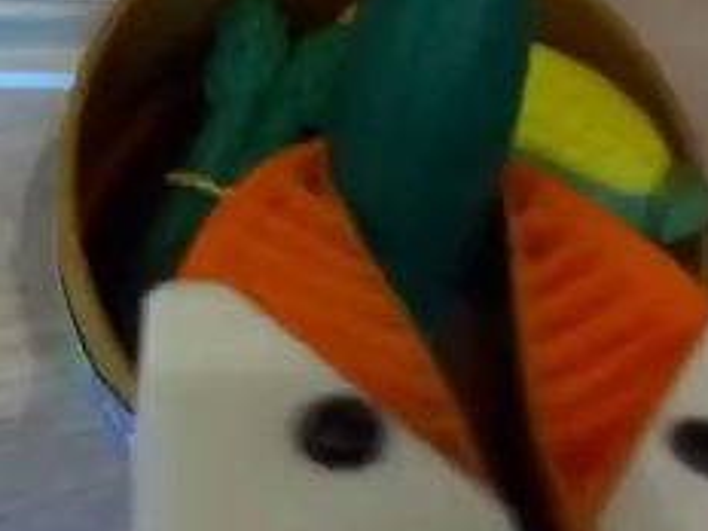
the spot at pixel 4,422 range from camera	291 millimeters.
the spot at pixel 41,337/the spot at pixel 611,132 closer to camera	The spot at pixel 611,132.
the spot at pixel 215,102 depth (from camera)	267 millimeters.
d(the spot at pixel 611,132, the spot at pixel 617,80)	21 millimeters.
